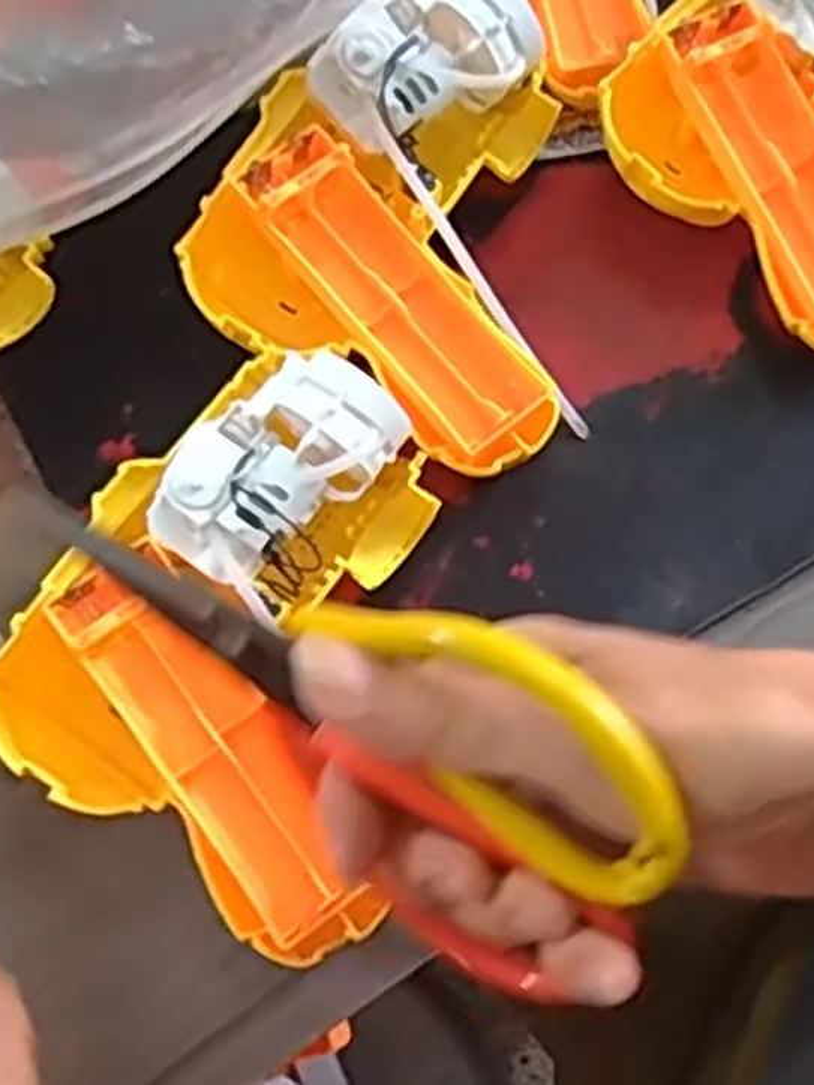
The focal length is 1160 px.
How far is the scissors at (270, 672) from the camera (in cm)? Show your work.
Edges: (52, 499), (504, 992)
Actual span parallel to the image plane ≈ 14.2 cm
Span in pixels = √((504 - 52)² + (992 - 499)²) = 669 px
Depth = focal length × actual span / span in pixels = 1160 × 14.2 / 669 = 24.6 cm
